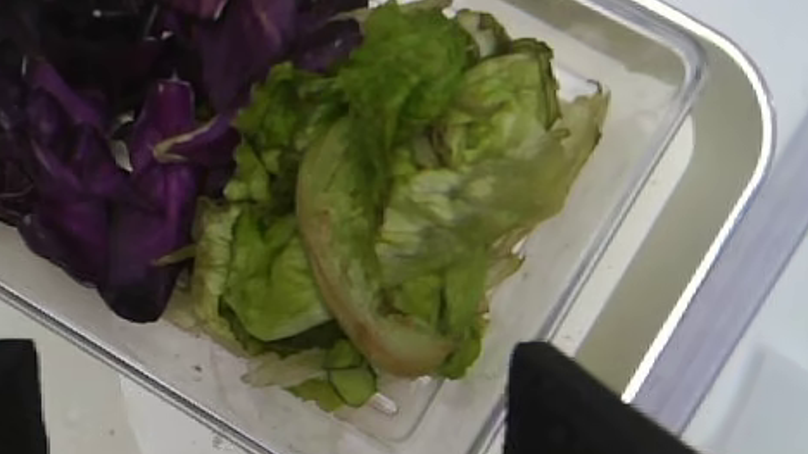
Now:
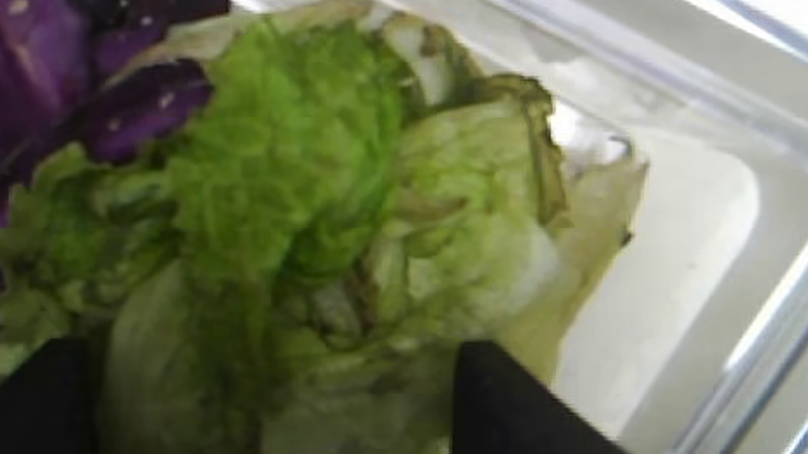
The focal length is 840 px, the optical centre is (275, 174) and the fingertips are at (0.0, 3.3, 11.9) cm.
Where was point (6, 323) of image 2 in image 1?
[240, 164]
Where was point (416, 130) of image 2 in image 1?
[475, 69]
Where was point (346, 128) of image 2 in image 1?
[438, 42]
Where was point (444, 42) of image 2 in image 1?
[491, 22]
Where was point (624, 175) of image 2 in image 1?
[596, 101]
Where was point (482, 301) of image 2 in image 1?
[509, 152]
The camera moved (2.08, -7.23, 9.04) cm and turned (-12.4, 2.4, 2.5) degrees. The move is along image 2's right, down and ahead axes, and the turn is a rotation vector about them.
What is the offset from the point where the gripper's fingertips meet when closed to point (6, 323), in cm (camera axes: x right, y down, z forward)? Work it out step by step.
Same point in image 1: (240, 164)
Lens distortion: small
Corrected for the turn = (240, 164) rotated by (12.4, -2.4, -2.5) degrees = (199, -19)
Disparity in y = -19 - 323 = -342 px
Pixels from centre = -19 - 174 = -193 px
Depth = (focal length * move down - pixels from centre * move ahead) / disparity = (840 * (-7.23) - (-193) * 9.04) / (-342) = (-6073.2 - (-1744.72)) / (-342) = -4328.48 / (-342) = 12.7 cm
Right of the camera = (x - centre x) * depth / focal length = (6 - 275) * 12.7 / 840 = -4.1 cm
Down from the camera = (y - centre y) * depth / focal length = (323 - 174) * 12.7 / 840 = 2.3 cm
Offset = (right, down, depth) - fingertips = (-4.1, 2.3, 12.7) - (0.0, 3.3, 11.9) = (-4.1, -1.0, 0.8) cm
Between the fingers? maybe
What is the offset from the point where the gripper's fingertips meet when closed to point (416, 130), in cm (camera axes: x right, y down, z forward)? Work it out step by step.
Same point in image 1: (475, 69)
Lens distortion: small
Corrected for the turn = (475, 69) rotated by (12.4, -2.4, -2.5) degrees = (439, -130)
Disparity in y = -130 - 130 = -260 px
Pixels from centre = -130 - 174 = -304 px
Depth = (focal length * move down - pixels from centre * move ahead) / disparity = (840 * (-7.23) - (-304) * 9.04) / (-260) = (-6073.2 - (-2748.16)) / (-260) = -3325.04 / (-260) = 12.8 cm
Right of the camera = (x - centre x) * depth / focal length = (416 - 275) * 12.8 / 840 = 2.1 cm
Down from the camera = (y - centre y) * depth / focal length = (130 - 174) * 12.8 / 840 = -0.7 cm
Offset = (right, down, depth) - fingertips = (2.1, -0.7, 12.8) - (0.0, 3.3, 11.9) = (2.1, -4.0, 0.9) cm
Between the fingers? no
